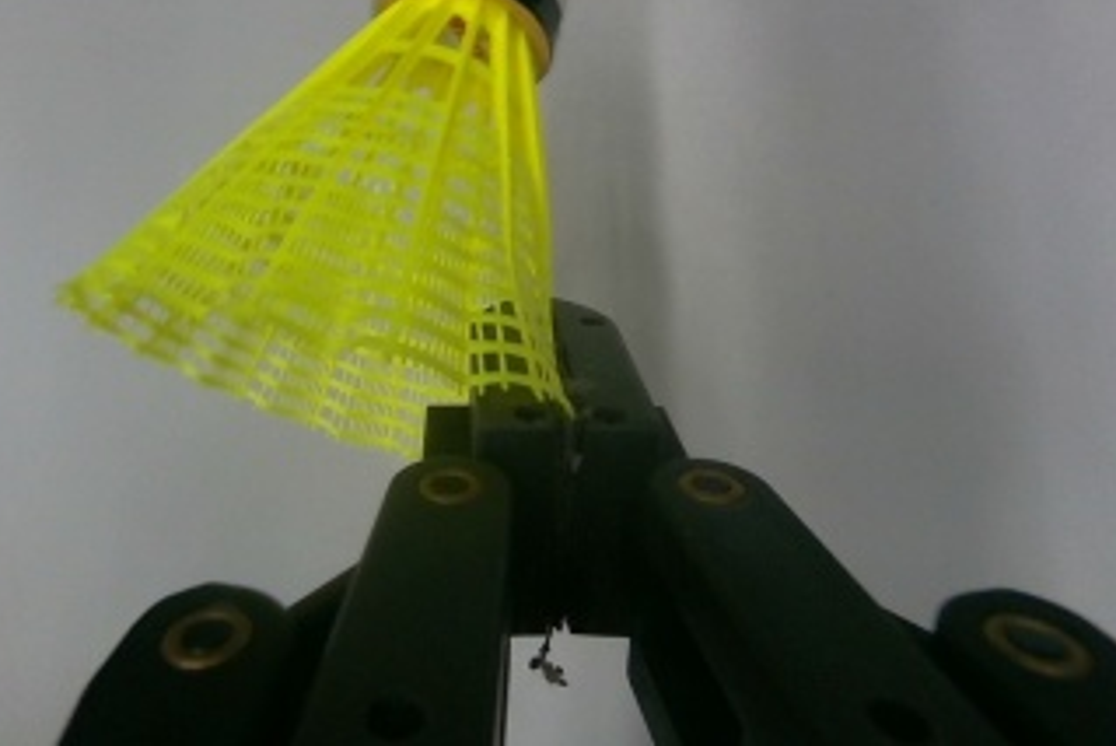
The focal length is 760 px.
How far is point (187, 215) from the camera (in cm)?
7.6
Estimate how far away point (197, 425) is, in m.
0.187
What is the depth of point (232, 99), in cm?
19.7
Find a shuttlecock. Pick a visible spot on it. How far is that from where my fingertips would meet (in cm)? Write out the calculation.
Where the fingertips would meet: at (520, 369), depth ≈ 11.2 cm
Shuttlecock: at (330, 281), depth ≈ 8.0 cm
Forward = object depth − fingertip depth = 8.0 − 11.2 = -3.2 cm
Right of the fingertips ≈ -2.2 cm
Down from the fingertips ≈ -1.1 cm
Straight-line distance = √(forward² + right² + down²) = √((-3.2)² + (-2.2)² + (-1.1)²) = 4.0 cm
